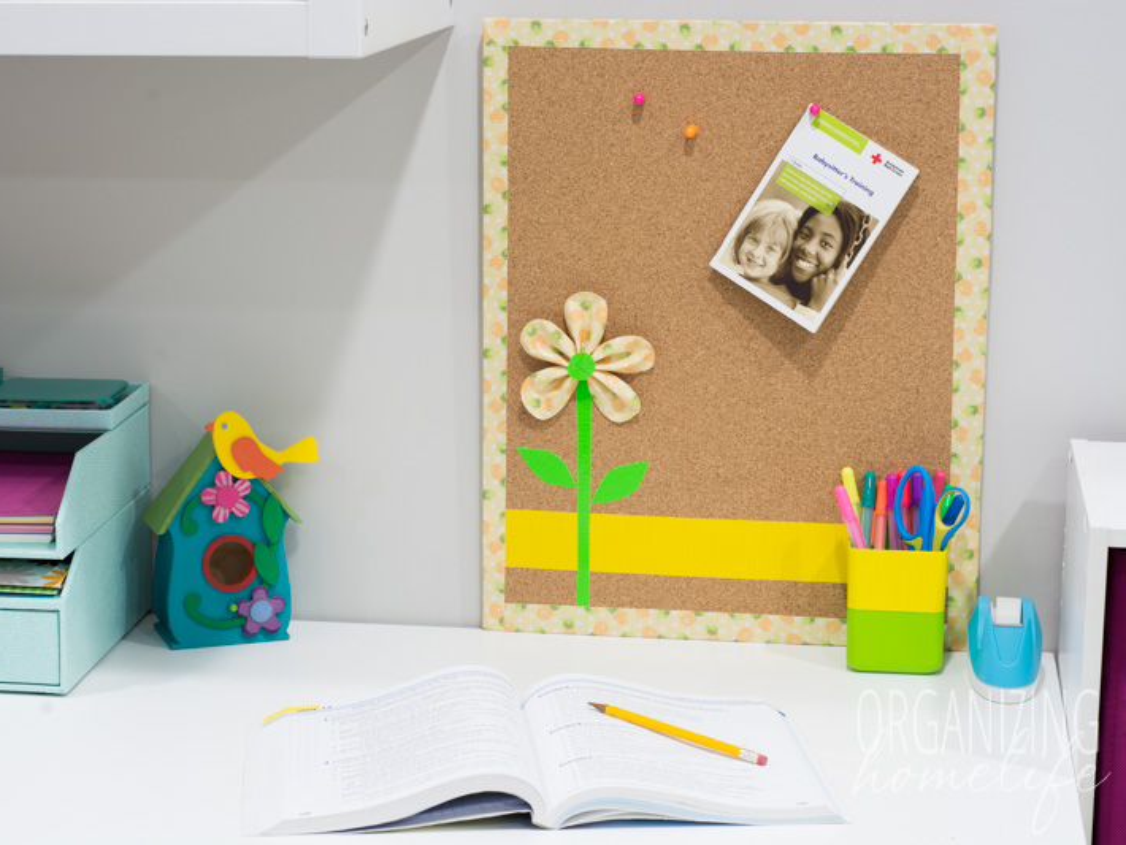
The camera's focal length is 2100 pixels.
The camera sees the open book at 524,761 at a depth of 155.5 centimetres.
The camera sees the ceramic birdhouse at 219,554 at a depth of 183.7 centimetres.
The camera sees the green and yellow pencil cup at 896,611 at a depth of 175.6 centimetres.
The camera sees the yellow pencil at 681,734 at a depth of 160.9 centimetres.
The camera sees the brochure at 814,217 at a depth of 176.8 centimetres.
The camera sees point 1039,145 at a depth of 175.8 centimetres.
